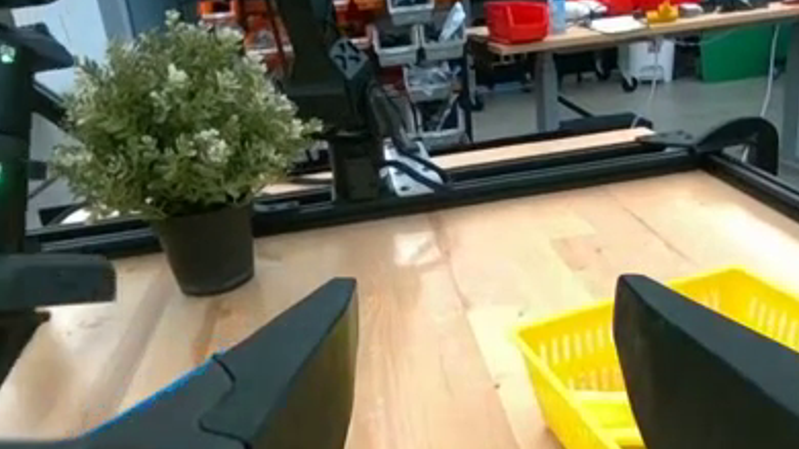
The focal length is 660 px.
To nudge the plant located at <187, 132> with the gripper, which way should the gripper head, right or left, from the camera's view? left
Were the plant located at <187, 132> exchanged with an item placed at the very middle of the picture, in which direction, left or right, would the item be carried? left
